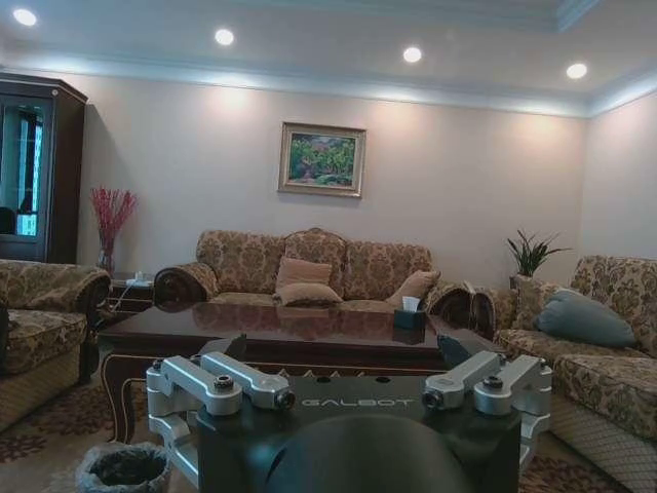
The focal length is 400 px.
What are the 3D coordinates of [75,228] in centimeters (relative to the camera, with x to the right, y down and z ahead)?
(-223.7, -18.4, 360.4)

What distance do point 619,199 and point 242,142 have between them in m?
3.43

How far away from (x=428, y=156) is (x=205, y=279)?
2346 millimetres

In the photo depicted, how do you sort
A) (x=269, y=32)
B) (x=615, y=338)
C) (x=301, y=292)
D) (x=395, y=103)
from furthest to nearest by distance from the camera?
(x=395, y=103) > (x=269, y=32) > (x=301, y=292) > (x=615, y=338)

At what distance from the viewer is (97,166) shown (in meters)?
3.66

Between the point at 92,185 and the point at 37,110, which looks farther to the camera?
the point at 92,185

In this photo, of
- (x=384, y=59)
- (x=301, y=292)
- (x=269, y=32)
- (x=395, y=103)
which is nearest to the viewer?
(x=301, y=292)

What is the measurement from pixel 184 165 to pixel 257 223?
85.4 centimetres

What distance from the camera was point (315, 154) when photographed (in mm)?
3774

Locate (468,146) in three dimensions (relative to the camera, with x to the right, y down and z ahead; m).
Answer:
(1.405, -0.993, 3.878)

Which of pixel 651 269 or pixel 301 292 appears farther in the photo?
pixel 301 292

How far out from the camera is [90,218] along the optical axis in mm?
3658

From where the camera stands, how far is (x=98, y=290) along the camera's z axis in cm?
233.0

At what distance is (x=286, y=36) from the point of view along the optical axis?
3238 millimetres

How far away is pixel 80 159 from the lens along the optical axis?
11.847 ft

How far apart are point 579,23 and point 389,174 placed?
1.79 m

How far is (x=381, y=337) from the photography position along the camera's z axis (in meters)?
1.81

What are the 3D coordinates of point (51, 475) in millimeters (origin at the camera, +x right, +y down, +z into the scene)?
(-1000, 834, 1470)

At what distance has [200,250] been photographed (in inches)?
135.15

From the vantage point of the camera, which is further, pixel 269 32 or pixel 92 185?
pixel 92 185

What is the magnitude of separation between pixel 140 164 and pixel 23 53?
4.681ft

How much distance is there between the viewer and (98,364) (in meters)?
2.39

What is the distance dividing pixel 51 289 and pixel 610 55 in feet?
14.09
